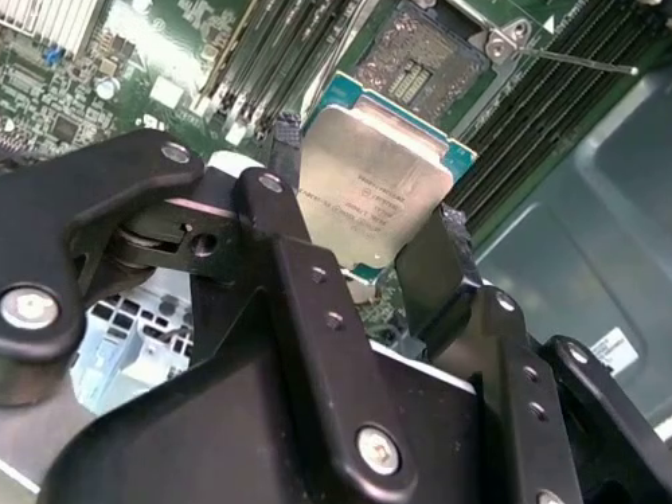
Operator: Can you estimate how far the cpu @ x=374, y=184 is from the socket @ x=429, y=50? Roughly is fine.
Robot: approx 0.13 meters
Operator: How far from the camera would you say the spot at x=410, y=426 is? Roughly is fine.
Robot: It's roughly 0.08 meters from the lens.
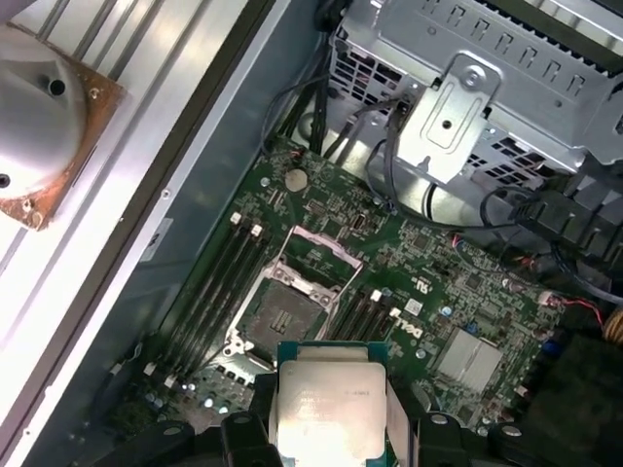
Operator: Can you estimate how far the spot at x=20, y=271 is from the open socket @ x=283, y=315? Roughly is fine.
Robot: approx 0.26 meters
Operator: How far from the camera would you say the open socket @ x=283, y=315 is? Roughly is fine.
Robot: It's roughly 0.34 meters from the lens.
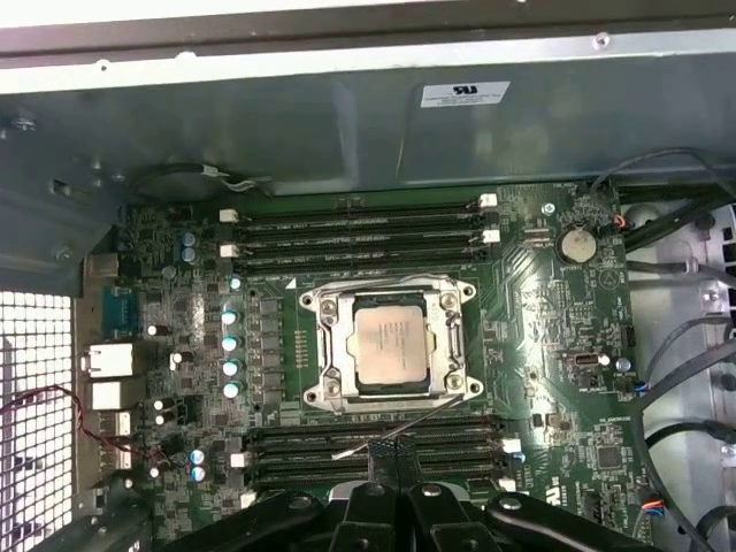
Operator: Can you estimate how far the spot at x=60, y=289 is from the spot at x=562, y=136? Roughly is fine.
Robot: approx 0.25 meters
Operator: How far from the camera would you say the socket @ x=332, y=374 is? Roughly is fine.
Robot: It's roughly 0.26 meters from the lens.
